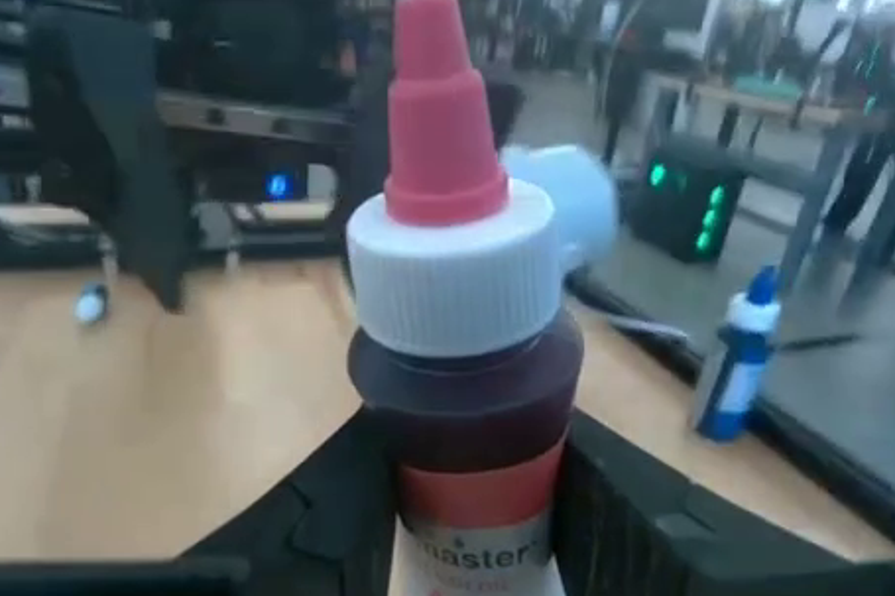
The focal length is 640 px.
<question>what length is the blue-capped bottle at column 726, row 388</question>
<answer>about 11.7 cm</answer>
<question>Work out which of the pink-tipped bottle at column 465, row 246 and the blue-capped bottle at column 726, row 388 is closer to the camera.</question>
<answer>the pink-tipped bottle</answer>
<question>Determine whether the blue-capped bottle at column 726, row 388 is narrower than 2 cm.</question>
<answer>no</answer>
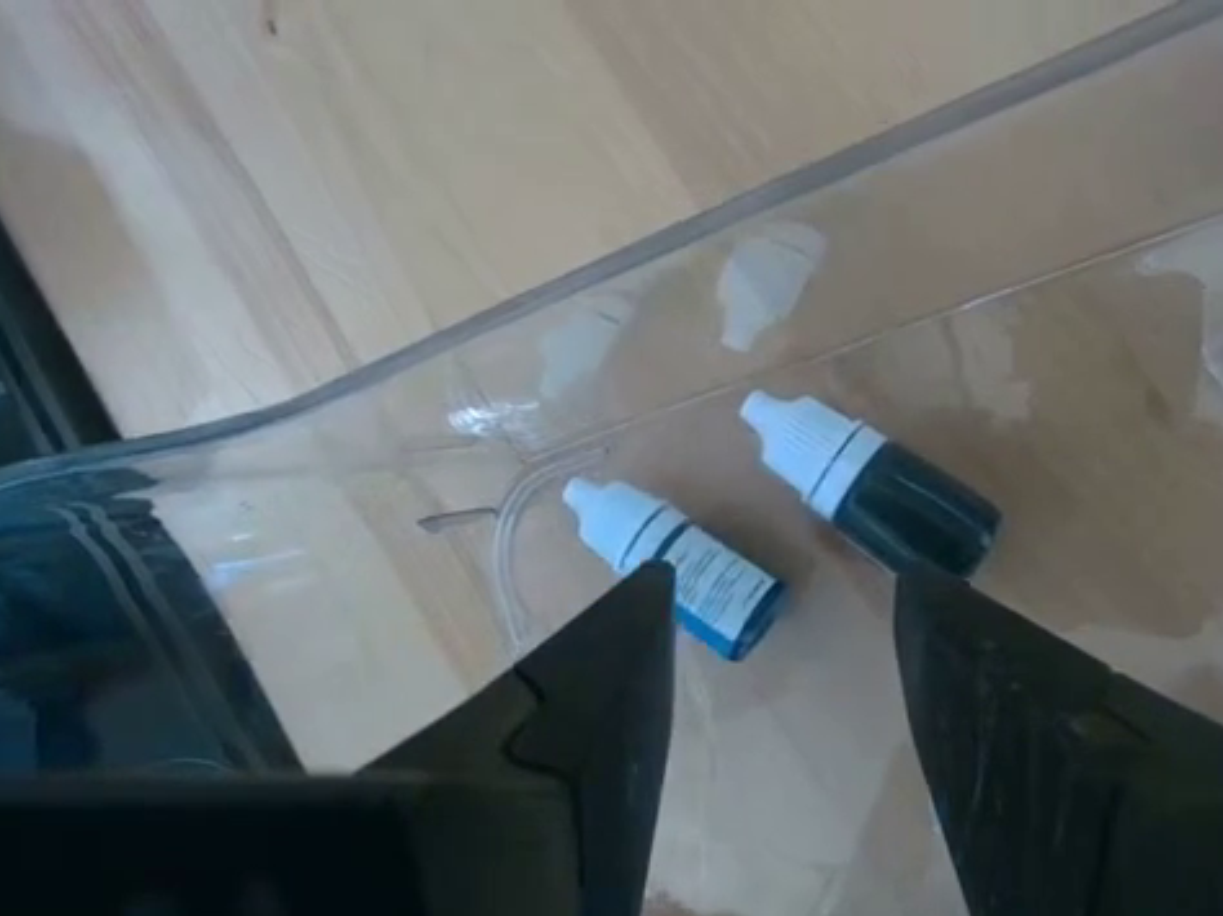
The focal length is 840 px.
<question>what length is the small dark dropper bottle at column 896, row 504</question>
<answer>about 5.0 cm</answer>
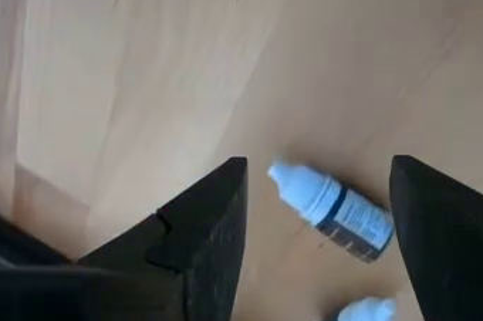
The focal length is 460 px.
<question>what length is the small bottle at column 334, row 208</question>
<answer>about 4.9 cm</answer>
